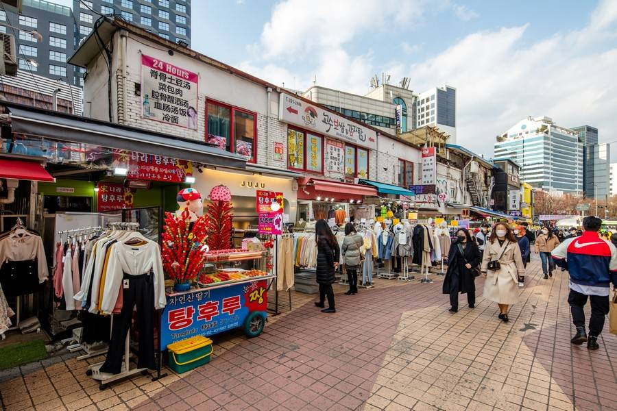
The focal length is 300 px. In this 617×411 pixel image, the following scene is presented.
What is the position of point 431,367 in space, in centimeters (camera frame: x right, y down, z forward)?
(165, 218, 406)

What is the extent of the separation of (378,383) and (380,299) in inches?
158

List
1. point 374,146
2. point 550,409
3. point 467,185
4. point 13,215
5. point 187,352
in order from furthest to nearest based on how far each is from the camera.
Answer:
point 467,185 → point 374,146 → point 13,215 → point 187,352 → point 550,409

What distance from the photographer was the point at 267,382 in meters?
3.65

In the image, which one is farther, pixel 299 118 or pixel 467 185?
pixel 467 185

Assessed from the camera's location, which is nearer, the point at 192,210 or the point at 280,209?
the point at 192,210

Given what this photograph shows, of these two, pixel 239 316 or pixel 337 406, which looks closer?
pixel 337 406

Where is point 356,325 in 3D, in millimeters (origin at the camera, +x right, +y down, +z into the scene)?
(903, 2236, 5656)

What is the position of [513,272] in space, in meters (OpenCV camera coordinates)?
(4.07, 1.33, 6.00)

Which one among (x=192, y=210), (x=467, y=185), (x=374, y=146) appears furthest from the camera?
(x=467, y=185)

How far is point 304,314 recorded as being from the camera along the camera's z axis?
624cm

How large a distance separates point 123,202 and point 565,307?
1138 cm

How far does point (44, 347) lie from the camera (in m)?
4.70

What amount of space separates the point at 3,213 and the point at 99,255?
4068mm

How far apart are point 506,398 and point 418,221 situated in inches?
310

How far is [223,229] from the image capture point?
322 inches

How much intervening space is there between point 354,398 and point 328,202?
10925 millimetres

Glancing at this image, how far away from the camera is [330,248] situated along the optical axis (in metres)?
6.50

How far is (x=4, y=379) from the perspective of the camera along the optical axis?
3766 millimetres

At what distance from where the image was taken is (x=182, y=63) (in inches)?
348

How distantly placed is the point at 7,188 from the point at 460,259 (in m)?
8.96

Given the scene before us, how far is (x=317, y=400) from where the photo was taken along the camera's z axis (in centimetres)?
329

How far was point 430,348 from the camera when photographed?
4680 mm
